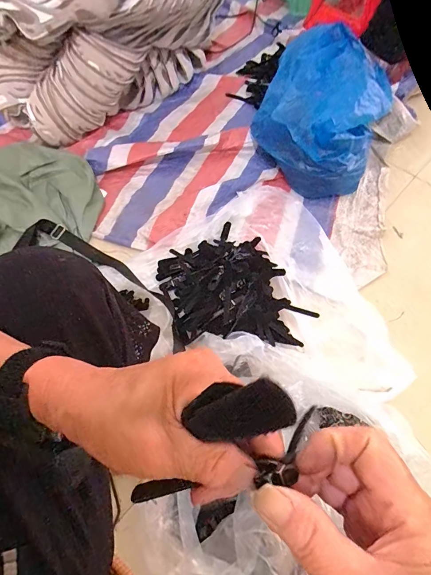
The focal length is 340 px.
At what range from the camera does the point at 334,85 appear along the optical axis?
78.0 cm

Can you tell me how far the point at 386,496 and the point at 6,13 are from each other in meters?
1.112

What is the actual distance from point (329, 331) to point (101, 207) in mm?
670

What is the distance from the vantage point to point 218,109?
1065 millimetres

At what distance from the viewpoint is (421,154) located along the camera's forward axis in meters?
0.920

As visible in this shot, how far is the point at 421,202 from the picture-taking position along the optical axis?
0.868 metres

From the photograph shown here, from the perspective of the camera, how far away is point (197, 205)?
863 mm

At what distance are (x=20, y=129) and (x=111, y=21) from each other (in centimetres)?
46.9

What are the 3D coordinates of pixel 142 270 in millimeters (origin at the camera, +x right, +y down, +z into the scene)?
(-172, -39, 789)

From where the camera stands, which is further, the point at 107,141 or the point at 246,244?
the point at 107,141

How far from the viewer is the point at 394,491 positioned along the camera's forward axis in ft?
0.486

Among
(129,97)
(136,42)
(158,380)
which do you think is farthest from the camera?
(129,97)

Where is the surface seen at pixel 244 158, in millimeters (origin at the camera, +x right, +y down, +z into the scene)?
(82, -365, 949)

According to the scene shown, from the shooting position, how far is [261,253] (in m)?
0.776

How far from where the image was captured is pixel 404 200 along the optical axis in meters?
0.870

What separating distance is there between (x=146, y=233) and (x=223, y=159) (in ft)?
1.040

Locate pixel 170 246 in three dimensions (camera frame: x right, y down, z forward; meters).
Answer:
(-0.109, -0.098, 0.806)

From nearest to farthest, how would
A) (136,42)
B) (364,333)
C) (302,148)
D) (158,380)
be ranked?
(158,380) → (364,333) → (302,148) → (136,42)

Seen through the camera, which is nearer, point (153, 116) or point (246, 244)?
point (246, 244)

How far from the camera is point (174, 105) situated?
1110 millimetres

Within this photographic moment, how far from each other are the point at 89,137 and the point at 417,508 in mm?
1178

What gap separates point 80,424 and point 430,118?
1.207m

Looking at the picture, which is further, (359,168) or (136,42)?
(136,42)
